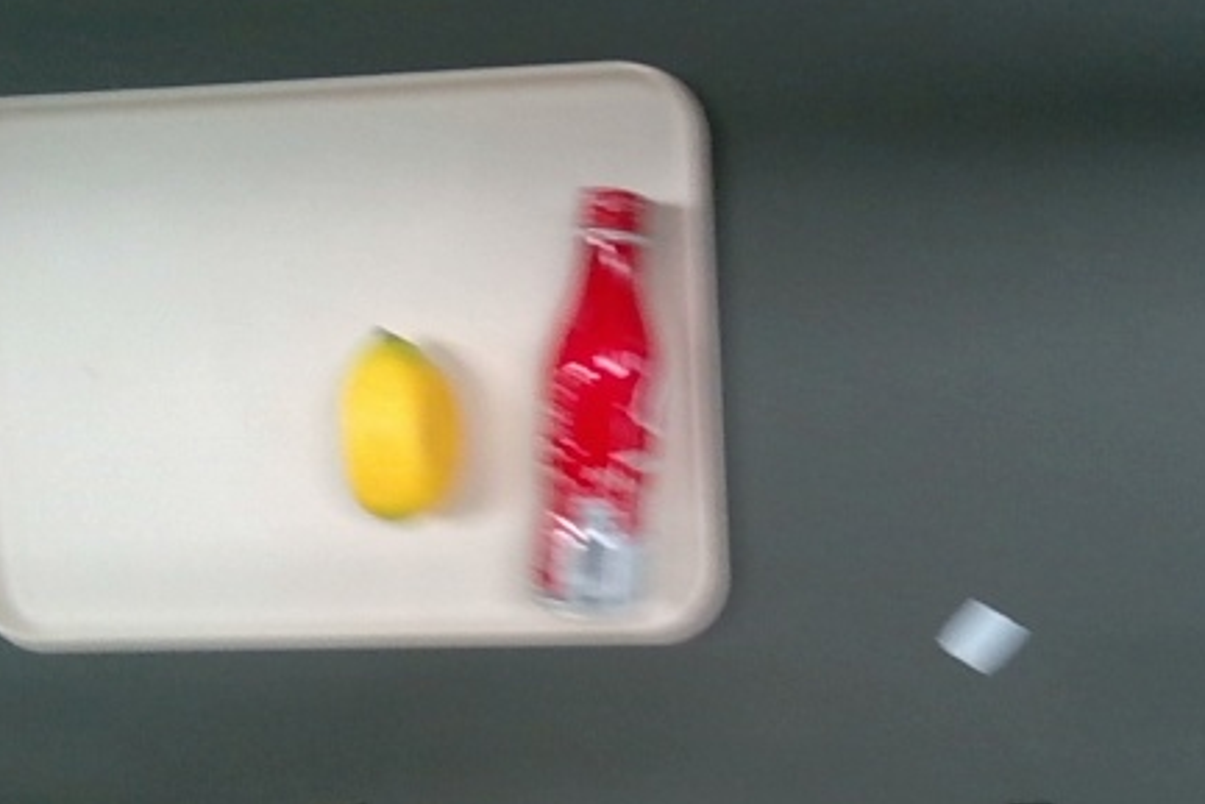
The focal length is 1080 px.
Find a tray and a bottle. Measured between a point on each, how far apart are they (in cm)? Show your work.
Tray: at (151, 204), depth ~ 51.1 cm
Bottle: at (591, 415), depth ~ 47.5 cm
Offset in the image plane ~ 24.0 cm
Depth offset = 51.1 - 47.5 = 3.6 cm
Straight-line distance = sqrt(offset in the image plane**2 + depth offset**2) = sqrt(24.0**2 + 3.6**2) = 24.3 cm
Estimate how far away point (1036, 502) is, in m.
0.508
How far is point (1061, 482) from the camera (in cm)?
50.7
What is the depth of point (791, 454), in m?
0.512
